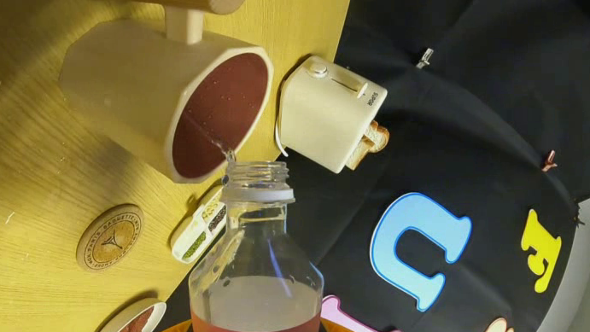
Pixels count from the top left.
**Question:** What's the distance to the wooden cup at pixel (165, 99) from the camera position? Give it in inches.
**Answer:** ~3.3 inches.

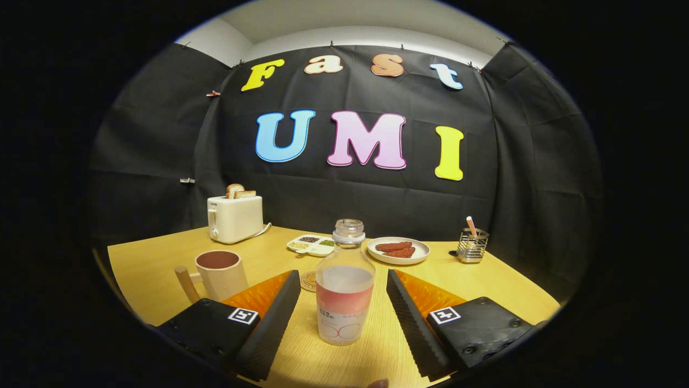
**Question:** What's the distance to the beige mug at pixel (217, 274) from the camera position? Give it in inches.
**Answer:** ~6.1 inches.

